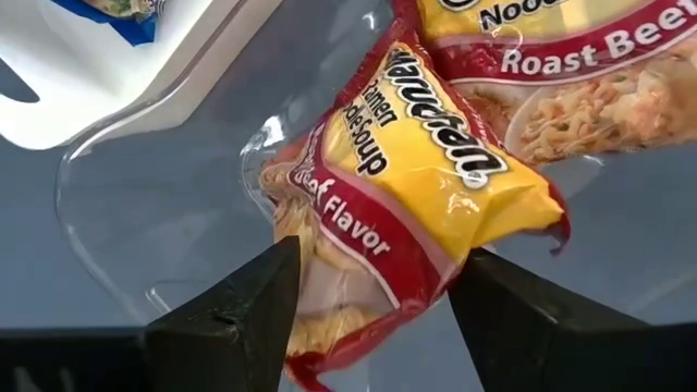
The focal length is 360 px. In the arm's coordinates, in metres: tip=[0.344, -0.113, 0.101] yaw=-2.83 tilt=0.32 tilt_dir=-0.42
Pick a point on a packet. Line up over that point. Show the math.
Packet: at (572, 70)
Going straight down, the gripper lands at: (382, 254)
Gap right in the image ~ 0.065 m
Gap up in the image ~ 0.061 m
Image right, in the arm's axes = (cos(yaw), sin(yaw)) = (cos(-2.83), sin(-2.83)) = (-0.952, -0.307)
Image up, in the arm's axes = (-sin(yaw), cos(yaw)) = (0.307, -0.952)
Move = gap right * image right + gap up * image up = 0.065 * (-0.952, -0.307) + 0.061 * (0.307, -0.952) = (-0.043, -0.078) m
Target = tip + move = (0.344, -0.113) + (-0.043, -0.078) = (0.301, -0.191) m
Length of the move = sqrt((-0.043)**2 + (-0.078)**2) = 0.089 m
Already lined up (within 0.02 m)? 0.089 >= 0.02, so no
